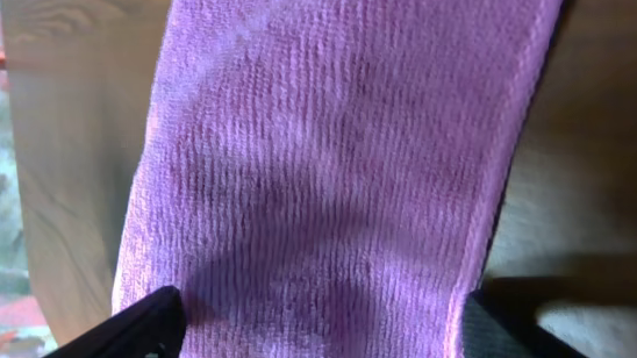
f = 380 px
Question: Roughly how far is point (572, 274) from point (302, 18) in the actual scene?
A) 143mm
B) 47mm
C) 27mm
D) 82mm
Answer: D

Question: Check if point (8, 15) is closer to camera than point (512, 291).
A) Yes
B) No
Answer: B

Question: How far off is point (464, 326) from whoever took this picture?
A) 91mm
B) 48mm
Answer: A

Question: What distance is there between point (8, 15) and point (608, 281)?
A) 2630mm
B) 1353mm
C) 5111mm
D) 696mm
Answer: D

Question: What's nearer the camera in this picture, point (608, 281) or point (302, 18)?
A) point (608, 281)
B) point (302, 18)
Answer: A

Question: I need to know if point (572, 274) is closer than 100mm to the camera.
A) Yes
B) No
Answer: A

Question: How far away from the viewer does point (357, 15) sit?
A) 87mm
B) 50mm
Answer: A

